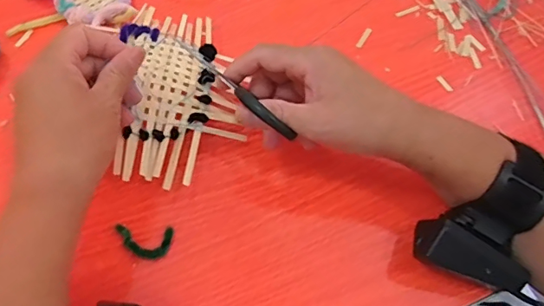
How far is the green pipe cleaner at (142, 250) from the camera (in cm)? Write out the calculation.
Edges: (115, 230), (174, 233)
Actual size ≈ 4.5 cm
Apparent size = √((174 - 115)² + (233 - 230)²) = 59 px
Focal length ≈ 490 px
Distance from the camera = focal length · actual size / apparent size = 490 · 4.5 / 59 = 37.4 cm
